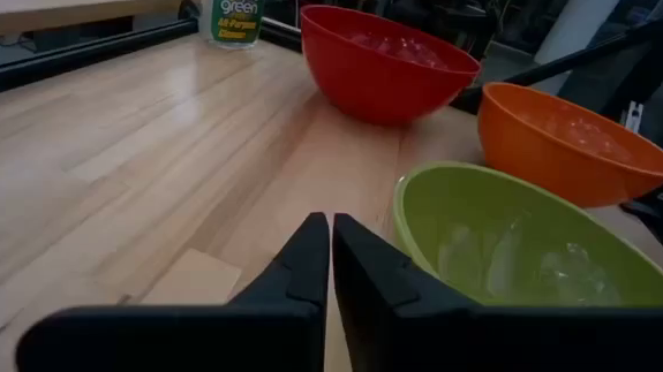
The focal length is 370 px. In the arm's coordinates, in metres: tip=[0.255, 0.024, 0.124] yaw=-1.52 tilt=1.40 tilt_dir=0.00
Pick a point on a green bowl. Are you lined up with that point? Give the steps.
Green bowl: pixel (520, 244)
Where the gripper would land if lowered straight down: below the picture
Error right in the picture: about 0.188 m
Error up in the picture: about 0.138 m
Picture right, in the arm's axes = (cos(yaw), sin(yaw)) = (cos(-1.52), sin(-1.52)) = (0.051, -0.999)
Picture up, in the arm's axes = (-sin(yaw), cos(yaw)) = (0.999, 0.051)
Move = error right * picture right + error up * picture up = 0.188 * (0.051, -0.999) + 0.138 * (0.999, 0.051) = (0.147, -0.181) m
New position = tip + move = (0.255, 0.024) + (0.147, -0.181) = (0.402, -0.157) m
Distance to move = sqrt(0.147^2 + (-0.181)^2) = 0.233 m
Lined up (within 0.02 m)? 0.233 >= 0.02, so no
